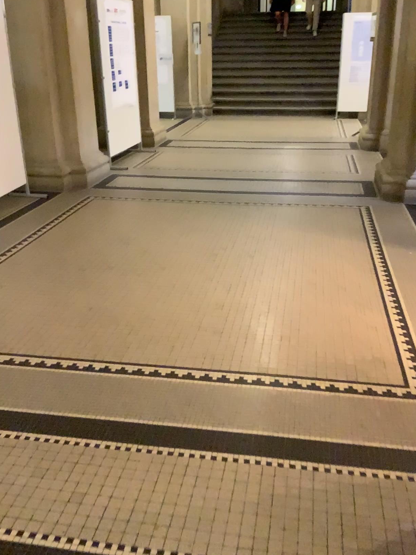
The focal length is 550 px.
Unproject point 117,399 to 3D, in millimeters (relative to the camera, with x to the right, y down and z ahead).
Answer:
(-384, 516, 2338)

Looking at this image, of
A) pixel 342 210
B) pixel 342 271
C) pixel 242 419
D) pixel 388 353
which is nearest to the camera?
pixel 242 419

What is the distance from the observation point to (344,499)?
1804mm

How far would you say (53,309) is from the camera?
10.3 feet

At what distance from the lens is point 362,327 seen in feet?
9.40

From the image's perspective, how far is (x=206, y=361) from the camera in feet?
8.59

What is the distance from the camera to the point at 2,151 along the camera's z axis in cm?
488

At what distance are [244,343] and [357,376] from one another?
0.58 metres

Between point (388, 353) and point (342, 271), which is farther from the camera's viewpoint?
point (342, 271)

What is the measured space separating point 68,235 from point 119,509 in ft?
9.45

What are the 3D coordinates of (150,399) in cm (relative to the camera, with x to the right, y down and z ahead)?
(-24, 52, 234)

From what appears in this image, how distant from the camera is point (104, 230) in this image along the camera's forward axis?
442 cm

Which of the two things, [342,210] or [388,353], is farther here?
[342,210]

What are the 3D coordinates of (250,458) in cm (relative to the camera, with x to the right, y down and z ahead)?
(15, 65, 199)

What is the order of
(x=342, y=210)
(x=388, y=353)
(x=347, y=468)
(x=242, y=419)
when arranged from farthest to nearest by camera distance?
(x=342, y=210) → (x=388, y=353) → (x=242, y=419) → (x=347, y=468)

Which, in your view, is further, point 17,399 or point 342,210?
point 342,210

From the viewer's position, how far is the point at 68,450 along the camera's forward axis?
205 centimetres

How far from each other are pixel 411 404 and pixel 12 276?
2572 millimetres

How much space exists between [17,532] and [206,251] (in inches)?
98.6

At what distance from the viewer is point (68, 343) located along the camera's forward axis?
2.80 meters

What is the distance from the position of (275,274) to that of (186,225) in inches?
47.7

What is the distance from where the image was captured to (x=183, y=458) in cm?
199

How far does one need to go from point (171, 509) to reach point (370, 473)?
0.69 meters
